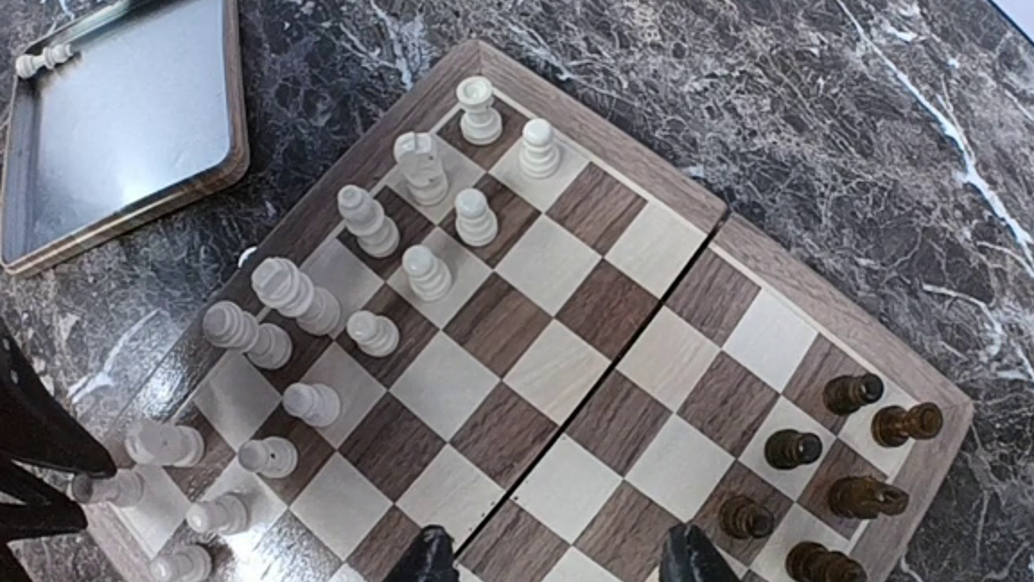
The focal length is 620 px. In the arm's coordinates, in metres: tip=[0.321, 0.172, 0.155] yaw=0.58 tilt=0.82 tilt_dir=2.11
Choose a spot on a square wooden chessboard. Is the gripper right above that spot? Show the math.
Square wooden chessboard: pixel (607, 365)
Spot straight below the gripper: (547, 511)
Error right in the image ≈ 0.022 m
Error up in the image ≈ 0.054 m
Image right, in the arm's axes = (cos(yaw), sin(yaw)) = (cos(0.58), sin(0.58)) = (0.836, 0.548)
Image up, in the arm's axes = (-sin(yaw), cos(yaw)) = (-0.548, 0.836)
Move = error right × image right + error up × image up = 0.022 × (0.836, 0.548) + 0.054 × (-0.548, 0.836) = (-0.011, 0.057) m
Goal = tip + move = (0.321, 0.172) + (-0.011, 0.057) = (0.310, 0.229) m
Distance to move = √((-0.011)² + 0.057²) = 0.058 m
Lined up (within 0.02 m)? 0.058 ≥ 0.02, so no
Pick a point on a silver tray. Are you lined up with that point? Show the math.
Silver tray: pixel (126, 133)
Spot straight below the gripper: (547, 511)
Error right in the image ≈ -0.240 m
Error up in the image ≈ 0.176 m
Image right, in the arm's axes = (cos(yaw), sin(yaw)) = (cos(0.58), sin(0.58)) = (0.836, 0.548)
Image up, in the arm's axes = (-sin(yaw), cos(yaw)) = (-0.548, 0.836)
Move = error right × image right + error up × image up = -0.240 × (0.836, 0.548) + 0.176 × (-0.548, 0.836) = (-0.297, 0.016) m
Goal = tip + move = (0.321, 0.172) + (-0.297, 0.016) = (0.024, 0.188) m
Distance to move = √((-0.297)² + 0.016²) = 0.297 m
Lined up (within 0.02 m)? 0.297 ≥ 0.02, so no
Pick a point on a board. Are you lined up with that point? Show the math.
Board: pixel (731, 365)
Spot straight below the gripper: (547, 511)
Error right in the image ≈ 0.070 m
Error up in the image ≈ 0.054 m
Image right, in the arm's axes = (cos(yaw), sin(yaw)) = (cos(0.58), sin(0.58)) = (0.836, 0.548)
Image up, in the arm's axes = (-sin(yaw), cos(yaw)) = (-0.548, 0.836)
Move = error right × image right + error up × image up = 0.070 × (0.836, 0.548) + 0.054 × (-0.548, 0.836) = (0.029, 0.084) m
Goal = tip + move = (0.321, 0.172) + (0.029, 0.084) = (0.350, 0.256) m
Distance to move = √(0.029² + 0.084²) = 0.089 m
Lined up (within 0.02 m)? 0.089 ≥ 0.02, so no
